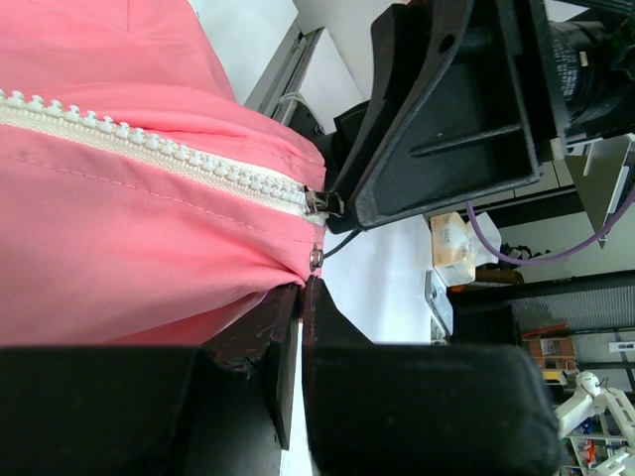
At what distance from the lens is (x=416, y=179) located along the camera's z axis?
15.1 centimetres

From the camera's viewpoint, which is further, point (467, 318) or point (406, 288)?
point (467, 318)

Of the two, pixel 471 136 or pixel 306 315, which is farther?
pixel 471 136

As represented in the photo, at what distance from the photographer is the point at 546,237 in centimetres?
375.9

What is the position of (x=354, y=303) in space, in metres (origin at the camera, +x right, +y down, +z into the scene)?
(0.048, 0.080, 0.504)

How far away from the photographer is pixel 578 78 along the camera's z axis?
19.4 centimetres

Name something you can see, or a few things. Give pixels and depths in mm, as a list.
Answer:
- hem fabric [249,273]: 127 mm
- slider [319,203]: 151 mm

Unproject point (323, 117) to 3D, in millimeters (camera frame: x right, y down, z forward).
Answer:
(9, -166, 522)

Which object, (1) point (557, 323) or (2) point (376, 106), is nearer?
(2) point (376, 106)

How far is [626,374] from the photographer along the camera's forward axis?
366.7 centimetres

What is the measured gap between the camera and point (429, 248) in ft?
2.770

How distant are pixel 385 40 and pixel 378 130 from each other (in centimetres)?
5.4

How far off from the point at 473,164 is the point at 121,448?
0.162m

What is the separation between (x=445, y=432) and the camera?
0.097 ft

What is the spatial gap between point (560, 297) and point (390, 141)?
4177 mm

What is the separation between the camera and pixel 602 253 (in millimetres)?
3310

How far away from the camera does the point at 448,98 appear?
6.25 inches

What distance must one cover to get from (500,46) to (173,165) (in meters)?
0.136
